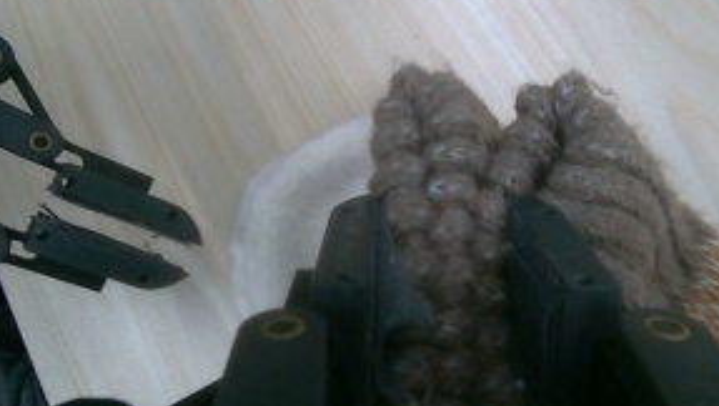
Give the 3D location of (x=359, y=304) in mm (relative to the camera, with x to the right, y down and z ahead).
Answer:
(0, 14, 76)

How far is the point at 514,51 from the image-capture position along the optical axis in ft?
0.620

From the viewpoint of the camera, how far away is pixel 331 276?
7.9 cm

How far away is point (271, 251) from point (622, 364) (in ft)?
0.468

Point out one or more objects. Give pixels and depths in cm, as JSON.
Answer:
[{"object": "ribbed cuff", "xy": [449, 229], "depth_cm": 9.8}]

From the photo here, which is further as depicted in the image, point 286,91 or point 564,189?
point 286,91

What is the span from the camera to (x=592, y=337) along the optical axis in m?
0.072

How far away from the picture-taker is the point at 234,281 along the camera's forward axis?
0.199 m

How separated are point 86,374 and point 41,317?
0.029m

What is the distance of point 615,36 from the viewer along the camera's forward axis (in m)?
0.182

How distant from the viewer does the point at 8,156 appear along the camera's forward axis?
22.7 centimetres

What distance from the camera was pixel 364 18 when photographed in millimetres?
203

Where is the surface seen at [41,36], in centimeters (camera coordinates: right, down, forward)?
(-13.1, -6.9, 23.2)

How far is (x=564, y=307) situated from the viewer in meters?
0.072

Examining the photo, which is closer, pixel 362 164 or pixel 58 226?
pixel 58 226

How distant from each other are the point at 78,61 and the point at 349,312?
0.201m

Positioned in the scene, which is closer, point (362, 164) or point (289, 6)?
point (362, 164)

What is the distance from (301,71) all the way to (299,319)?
0.487 feet
